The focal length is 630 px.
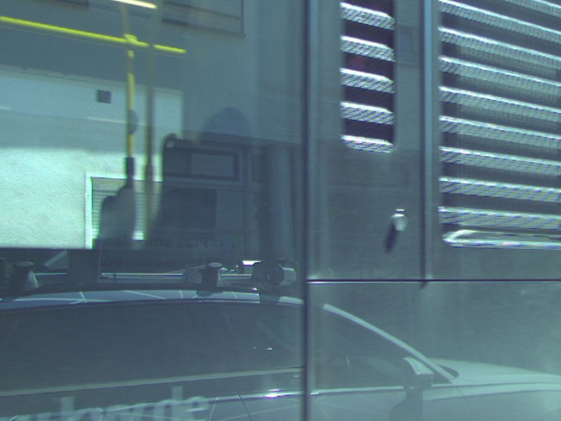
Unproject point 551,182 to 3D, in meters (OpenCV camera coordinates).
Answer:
(0.89, -0.09, 1.97)

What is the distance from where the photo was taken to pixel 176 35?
1.45 m

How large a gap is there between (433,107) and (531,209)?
506 millimetres

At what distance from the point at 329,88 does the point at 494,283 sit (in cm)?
82

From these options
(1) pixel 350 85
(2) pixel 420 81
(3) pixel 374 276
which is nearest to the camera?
(3) pixel 374 276

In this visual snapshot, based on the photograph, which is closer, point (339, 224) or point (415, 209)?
point (415, 209)

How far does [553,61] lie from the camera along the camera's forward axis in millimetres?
2048

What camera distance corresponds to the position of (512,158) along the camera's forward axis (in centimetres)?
187

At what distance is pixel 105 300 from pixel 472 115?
8.47 feet

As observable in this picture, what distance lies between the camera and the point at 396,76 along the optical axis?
1.74 meters

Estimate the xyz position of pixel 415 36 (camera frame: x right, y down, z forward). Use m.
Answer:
(0.37, -0.46, 1.71)

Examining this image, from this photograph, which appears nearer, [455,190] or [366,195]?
[366,195]

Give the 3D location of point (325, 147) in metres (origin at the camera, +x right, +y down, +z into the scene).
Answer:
(0.14, -0.18, 1.90)

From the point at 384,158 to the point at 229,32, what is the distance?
0.53 metres

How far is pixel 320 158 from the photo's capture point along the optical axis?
2.04 meters

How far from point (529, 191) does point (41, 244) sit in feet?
4.72

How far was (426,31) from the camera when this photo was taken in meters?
1.75

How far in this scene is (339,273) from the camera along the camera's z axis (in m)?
1.59

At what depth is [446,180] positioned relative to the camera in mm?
1712

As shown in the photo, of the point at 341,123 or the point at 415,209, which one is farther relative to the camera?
the point at 341,123

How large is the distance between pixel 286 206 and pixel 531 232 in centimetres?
85

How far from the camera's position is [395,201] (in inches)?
71.7

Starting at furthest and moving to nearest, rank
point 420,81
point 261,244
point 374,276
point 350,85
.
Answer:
point 261,244, point 350,85, point 420,81, point 374,276
